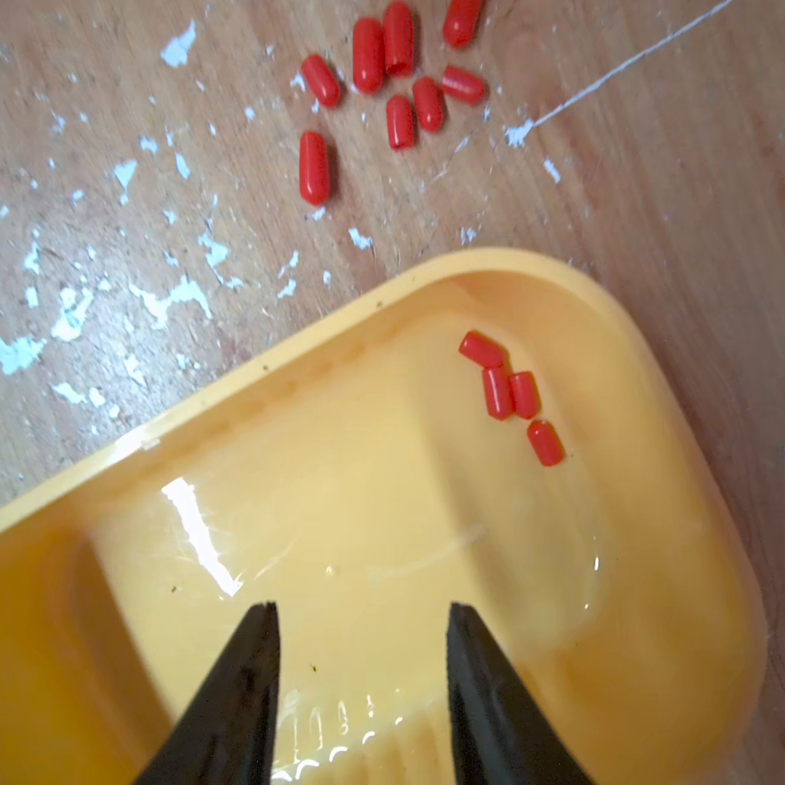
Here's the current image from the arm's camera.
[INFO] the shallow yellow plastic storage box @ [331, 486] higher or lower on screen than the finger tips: higher
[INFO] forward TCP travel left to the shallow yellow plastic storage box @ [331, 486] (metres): 0.089
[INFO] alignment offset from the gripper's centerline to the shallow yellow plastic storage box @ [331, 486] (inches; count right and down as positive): (-0.8, 1.3)
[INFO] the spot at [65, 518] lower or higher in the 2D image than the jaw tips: higher
